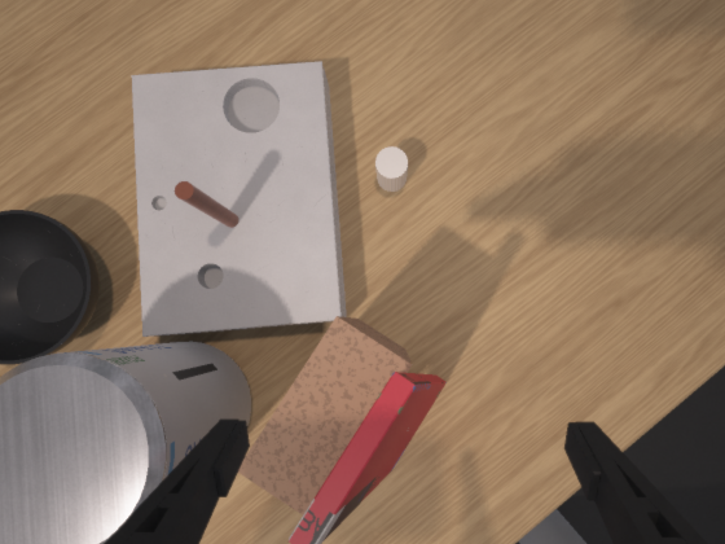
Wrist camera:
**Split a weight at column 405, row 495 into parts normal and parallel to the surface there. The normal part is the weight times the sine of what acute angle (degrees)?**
Approx. 90 degrees.

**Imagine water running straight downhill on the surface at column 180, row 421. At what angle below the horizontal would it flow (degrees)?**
Approx. 90 degrees.

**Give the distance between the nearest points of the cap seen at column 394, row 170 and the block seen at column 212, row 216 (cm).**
Approx. 2.5 centimetres.

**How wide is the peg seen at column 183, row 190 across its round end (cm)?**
Approx. 0.8 centimetres.

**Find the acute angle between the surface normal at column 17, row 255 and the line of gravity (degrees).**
Approx. 36 degrees.

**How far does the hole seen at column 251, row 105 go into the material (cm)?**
Approx. 0.8 centimetres.

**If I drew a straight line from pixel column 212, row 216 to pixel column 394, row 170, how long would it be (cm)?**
Approx. 9.8 centimetres.

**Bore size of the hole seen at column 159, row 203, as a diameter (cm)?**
Approx. 0.8 centimetres.

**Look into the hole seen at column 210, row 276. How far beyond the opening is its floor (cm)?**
Approx. 0.9 centimetres.

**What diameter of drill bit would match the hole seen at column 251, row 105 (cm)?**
Approx. 3.1 centimetres.

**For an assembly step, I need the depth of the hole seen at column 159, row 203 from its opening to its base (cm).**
Approx. 0.4 centimetres.

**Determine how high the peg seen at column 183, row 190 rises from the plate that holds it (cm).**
Approx. 5.8 centimetres.

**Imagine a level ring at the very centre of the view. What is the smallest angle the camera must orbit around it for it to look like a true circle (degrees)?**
Approx. 7 degrees.

